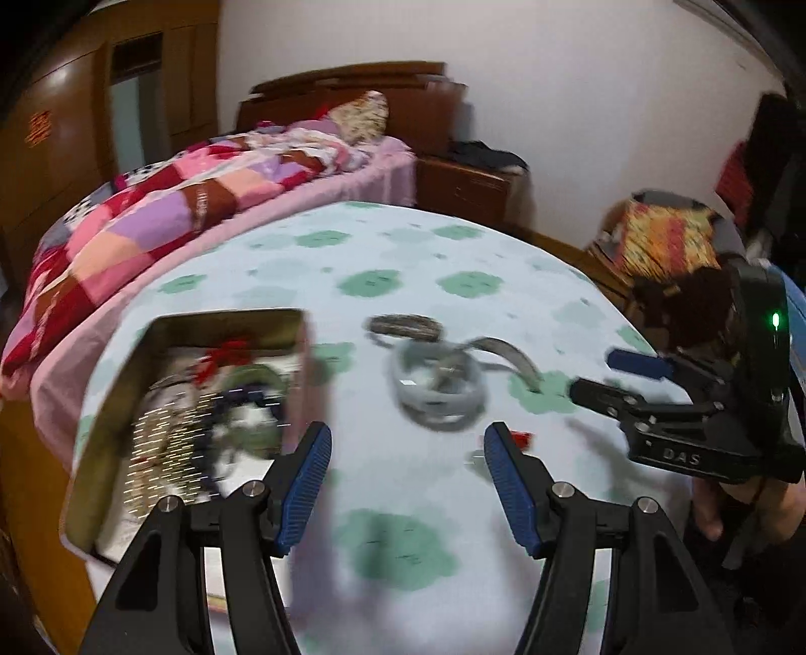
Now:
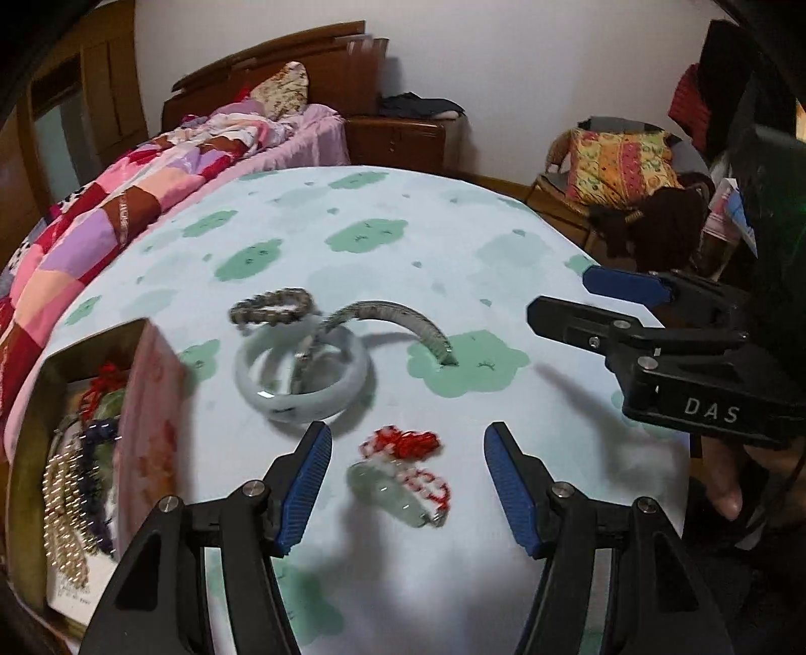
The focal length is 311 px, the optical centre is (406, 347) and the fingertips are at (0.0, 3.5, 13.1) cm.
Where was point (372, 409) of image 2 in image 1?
[484, 414]
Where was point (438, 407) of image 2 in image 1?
[528, 420]
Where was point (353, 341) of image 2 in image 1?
[473, 365]
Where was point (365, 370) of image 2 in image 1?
[482, 386]
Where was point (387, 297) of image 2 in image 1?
[499, 336]
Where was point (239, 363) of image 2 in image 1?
[393, 365]
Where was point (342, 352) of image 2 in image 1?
[463, 372]
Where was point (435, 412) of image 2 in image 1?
[526, 422]
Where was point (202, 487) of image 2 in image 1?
[341, 460]
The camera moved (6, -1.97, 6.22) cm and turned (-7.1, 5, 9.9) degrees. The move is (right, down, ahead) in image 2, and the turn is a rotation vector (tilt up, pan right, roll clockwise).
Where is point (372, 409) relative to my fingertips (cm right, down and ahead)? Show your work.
Same point in image 1: (484, 414)
Lens distortion: too large to triangulate
Estimated depth ≈ 15.9 cm
Right of the camera = (x - centre x) × depth / focal length = (372 - 406) × 15.9 / 311 = -1.7 cm
Down from the camera = (y - centre y) × depth / focal length = (409 - 347) × 15.9 / 311 = 3.2 cm
Offset = (right, down, depth) - fingertips = (-1.7, 3.2, 15.9) - (0.0, 3.5, 13.1) = (-1.7, -0.3, 2.8) cm
Between the fingers? no
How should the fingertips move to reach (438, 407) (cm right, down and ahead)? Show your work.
Same point in image 1: (528, 420)
Lens distortion: too large to triangulate
Estimated depth ≈ 15.9 cm
Right of the camera = (x - centre x) × depth / focal length = (438 - 406) × 15.9 / 311 = 1.6 cm
Down from the camera = (y - centre y) × depth / focal length = (407 - 347) × 15.9 / 311 = 3.1 cm
Offset = (right, down, depth) - fingertips = (1.6, 3.1, 15.9) - (0.0, 3.5, 13.1) = (1.6, -0.4, 2.8) cm
Between the fingers? no
